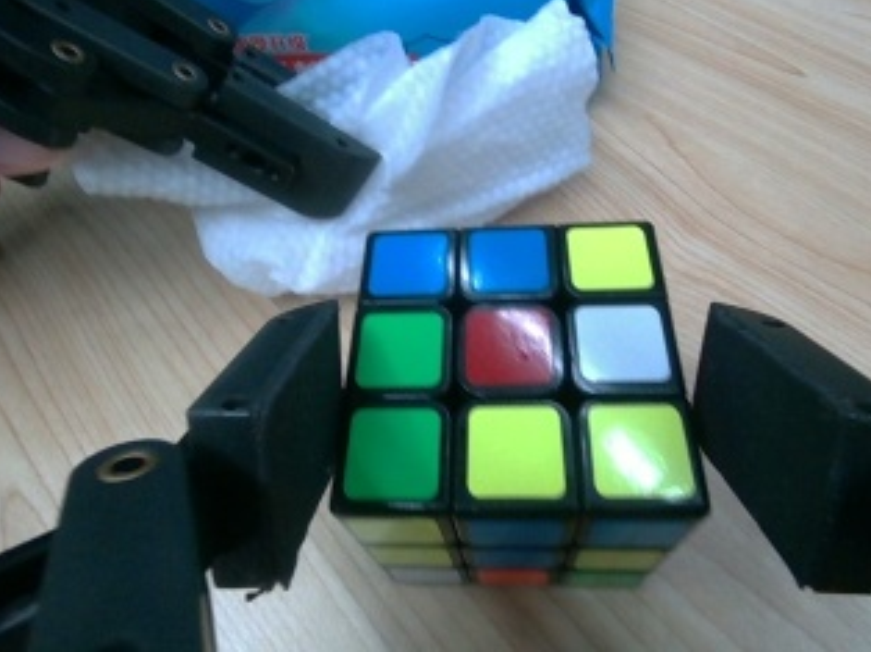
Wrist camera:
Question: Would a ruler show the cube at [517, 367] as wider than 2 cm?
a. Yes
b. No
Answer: a. Yes

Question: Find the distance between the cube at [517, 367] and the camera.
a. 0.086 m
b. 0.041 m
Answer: a. 0.086 m

